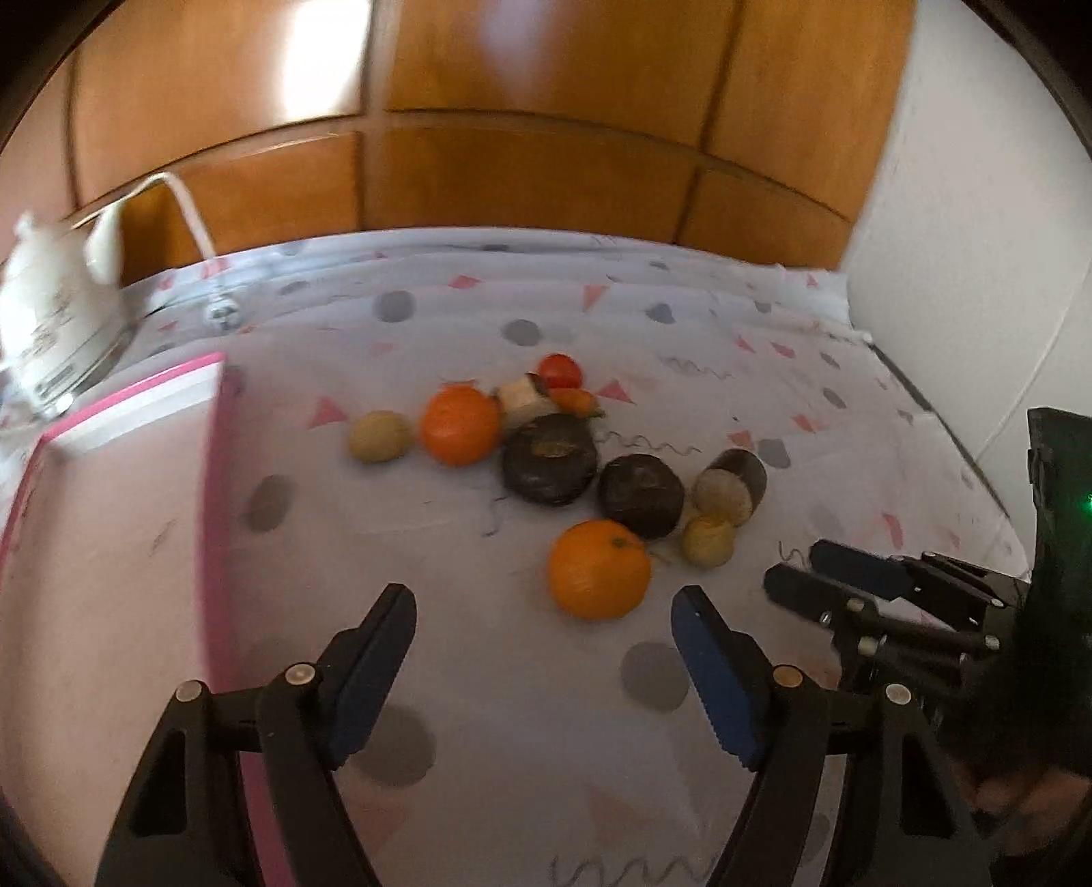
Q1. narrower than 20 millimetres, the orange near (600,568)? Reply YES or NO.
A1. NO

Q2. Can you measure the orange near (600,568) to the small pale beige fruit near (381,435), in millimetres?
A2. The actual distance between the orange near (600,568) and the small pale beige fruit near (381,435) is close to 121 millimetres.

